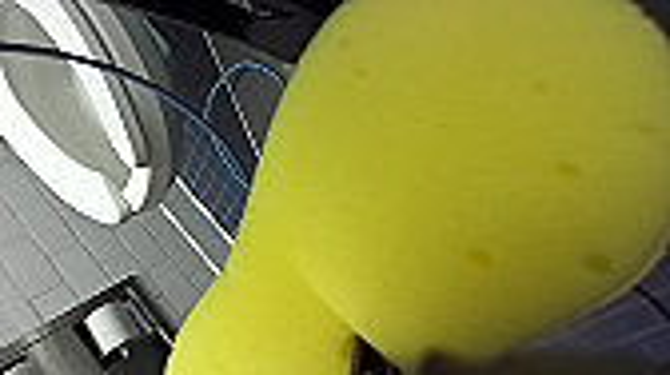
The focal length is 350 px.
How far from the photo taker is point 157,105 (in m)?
0.472

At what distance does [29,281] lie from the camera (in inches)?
33.45

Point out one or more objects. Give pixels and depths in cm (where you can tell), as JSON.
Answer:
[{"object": "yellow sponge", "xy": [468, 181]}, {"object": "paper holder", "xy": [105, 329], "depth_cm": 81.9}]

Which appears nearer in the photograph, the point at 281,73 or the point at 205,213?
the point at 281,73

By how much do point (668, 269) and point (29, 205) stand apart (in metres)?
1.374

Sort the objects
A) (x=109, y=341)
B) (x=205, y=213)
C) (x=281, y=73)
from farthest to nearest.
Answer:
(x=205, y=213), (x=109, y=341), (x=281, y=73)

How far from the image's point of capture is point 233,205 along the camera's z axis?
39.07 inches

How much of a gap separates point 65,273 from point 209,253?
1.163 feet

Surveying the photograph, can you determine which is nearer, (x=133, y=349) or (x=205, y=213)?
(x=133, y=349)

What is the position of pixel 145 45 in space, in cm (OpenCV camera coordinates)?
(-25.3, -20.4, 48.7)

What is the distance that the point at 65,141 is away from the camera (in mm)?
632

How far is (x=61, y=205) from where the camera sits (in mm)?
984

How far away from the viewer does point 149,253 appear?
3.222 ft

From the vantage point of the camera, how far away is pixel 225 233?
1.086 metres

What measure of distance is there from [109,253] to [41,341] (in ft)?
0.793

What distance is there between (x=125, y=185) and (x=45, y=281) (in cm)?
51.7

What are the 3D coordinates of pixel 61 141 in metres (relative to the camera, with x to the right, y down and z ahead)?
(-0.481, -0.089, 0.631)

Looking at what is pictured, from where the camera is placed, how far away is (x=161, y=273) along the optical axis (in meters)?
0.959
